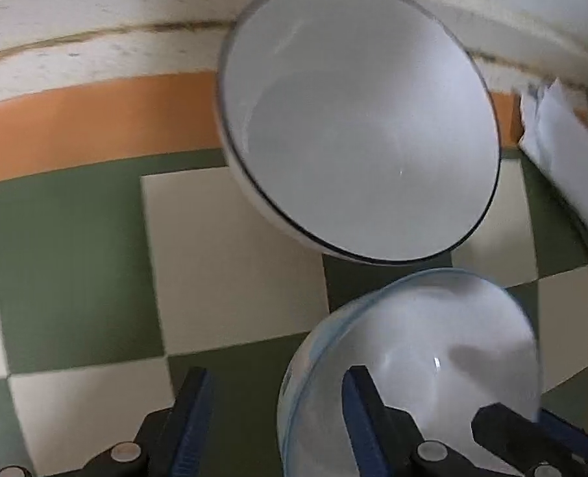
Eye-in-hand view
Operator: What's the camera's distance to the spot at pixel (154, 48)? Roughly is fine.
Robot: 17 centimeters.
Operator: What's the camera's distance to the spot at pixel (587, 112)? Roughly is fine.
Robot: 28 centimeters.
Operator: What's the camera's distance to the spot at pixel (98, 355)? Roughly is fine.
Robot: 15 centimeters.
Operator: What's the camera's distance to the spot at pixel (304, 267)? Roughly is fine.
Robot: 18 centimeters.
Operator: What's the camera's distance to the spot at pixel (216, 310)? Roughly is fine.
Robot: 17 centimeters.
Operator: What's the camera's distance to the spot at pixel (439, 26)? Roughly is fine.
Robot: 15 centimeters.
